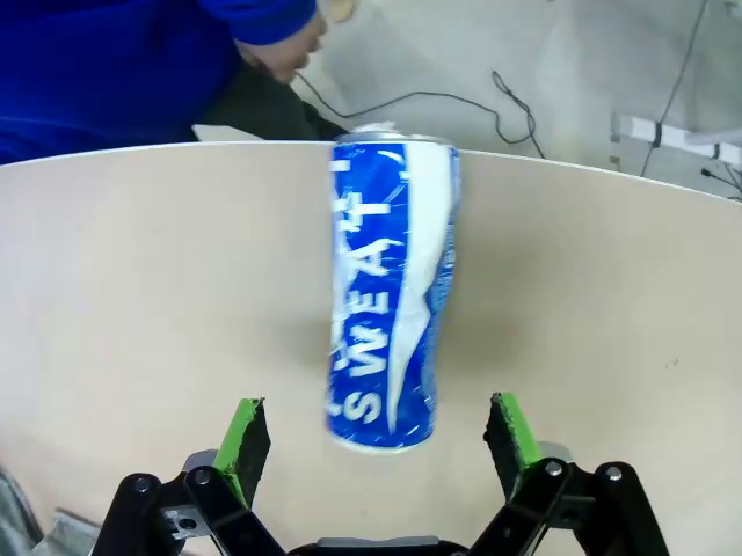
Q: Jaw opening for the blue can in centimeters? Number only.
A: 4.5
Q: Need depth of the blue can from the camera. (in centimeters) Number only.
A: 14.5
